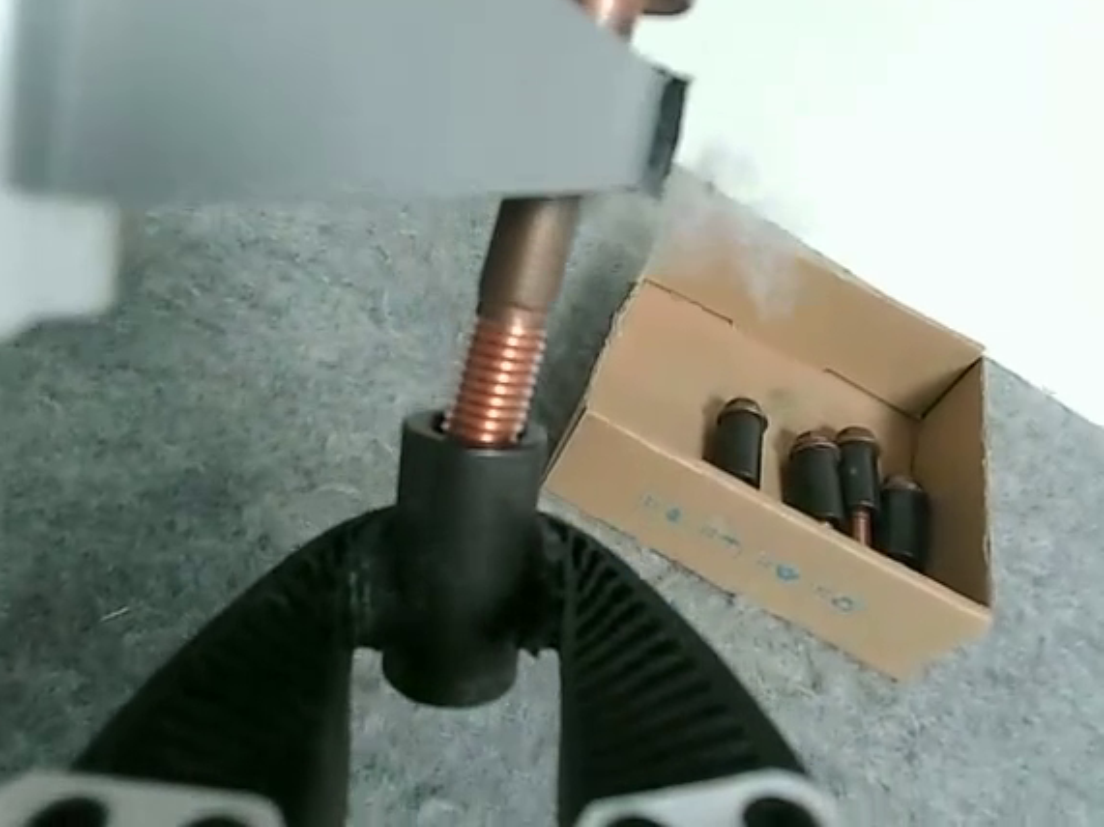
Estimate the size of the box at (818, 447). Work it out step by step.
True span ~ 17.0 cm
Opposite edges: (609, 335), (989, 538)
Span in the image = sqrt((989 - 609)**2 + (538 - 335)**2) = 431 px
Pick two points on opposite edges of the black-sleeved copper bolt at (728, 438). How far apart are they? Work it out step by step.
True span ~ 2.0 cm
Opposite edges: (712, 435), (760, 444)
Span in the image = sqrt((760 - 712)**2 + (444 - 435)**2) = 49 px
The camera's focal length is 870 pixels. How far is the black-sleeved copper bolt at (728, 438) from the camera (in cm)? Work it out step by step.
Depth = focal length * true span / span in the image = 870 * 2.0 / 49 = 35.5 cm
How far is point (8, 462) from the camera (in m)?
0.275
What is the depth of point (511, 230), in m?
0.113
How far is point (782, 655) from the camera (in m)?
0.312
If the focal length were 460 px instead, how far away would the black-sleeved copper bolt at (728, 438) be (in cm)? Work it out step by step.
Depth = focal length * true span / span in the image = 460 * 2.0 / 49 = 18.8 cm
